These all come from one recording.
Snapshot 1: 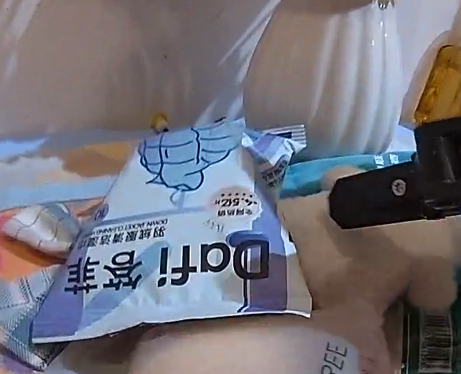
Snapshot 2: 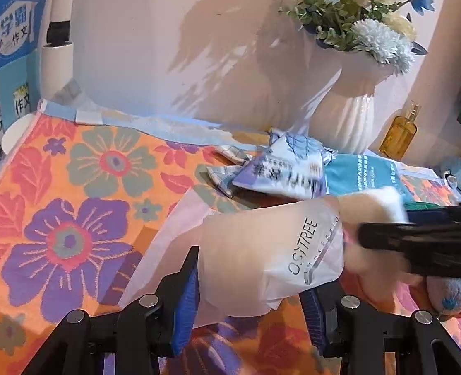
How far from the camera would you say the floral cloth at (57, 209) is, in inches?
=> roughly 7.0 inches
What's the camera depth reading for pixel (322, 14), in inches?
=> roughly 10.3 inches
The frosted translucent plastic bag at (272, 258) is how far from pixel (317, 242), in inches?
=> roughly 0.9 inches
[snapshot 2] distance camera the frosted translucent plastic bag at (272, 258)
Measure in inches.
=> roughly 3.3 inches
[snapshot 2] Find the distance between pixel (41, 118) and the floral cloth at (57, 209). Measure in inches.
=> roughly 5.4 inches
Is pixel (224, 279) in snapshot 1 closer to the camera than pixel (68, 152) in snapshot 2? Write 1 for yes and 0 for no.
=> 1
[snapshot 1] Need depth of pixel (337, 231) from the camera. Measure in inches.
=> roughly 6.3 inches
